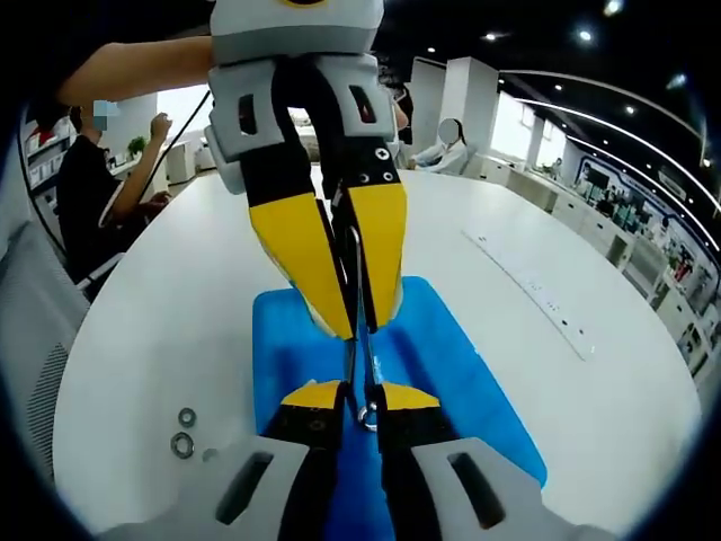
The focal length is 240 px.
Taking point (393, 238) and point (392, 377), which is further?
point (392, 377)

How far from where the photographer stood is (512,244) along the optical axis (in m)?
0.380

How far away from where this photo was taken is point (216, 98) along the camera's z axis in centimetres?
6.3

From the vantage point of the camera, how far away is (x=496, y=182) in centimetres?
266.8

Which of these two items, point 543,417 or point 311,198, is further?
point 543,417

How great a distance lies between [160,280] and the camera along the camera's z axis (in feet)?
0.675

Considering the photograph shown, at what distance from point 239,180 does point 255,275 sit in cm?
18.4

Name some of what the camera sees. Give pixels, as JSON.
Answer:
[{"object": "small metal ring", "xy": [368, 418]}, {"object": "seated person", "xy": [96, 187]}]

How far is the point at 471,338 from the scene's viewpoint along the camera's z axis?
0.197 metres

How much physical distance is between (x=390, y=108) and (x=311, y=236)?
67 mm

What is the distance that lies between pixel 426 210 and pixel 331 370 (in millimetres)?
378

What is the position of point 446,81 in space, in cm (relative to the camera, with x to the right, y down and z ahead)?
(157.3, -363.1, 313.7)

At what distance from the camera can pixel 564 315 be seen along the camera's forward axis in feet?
0.765

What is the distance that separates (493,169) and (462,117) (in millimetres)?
1319

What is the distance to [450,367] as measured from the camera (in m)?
0.138

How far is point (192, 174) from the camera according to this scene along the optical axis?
3.145 metres

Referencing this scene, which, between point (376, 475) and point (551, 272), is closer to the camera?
point (376, 475)

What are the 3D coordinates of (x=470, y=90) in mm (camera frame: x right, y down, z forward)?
(1836, -3155, 2826)
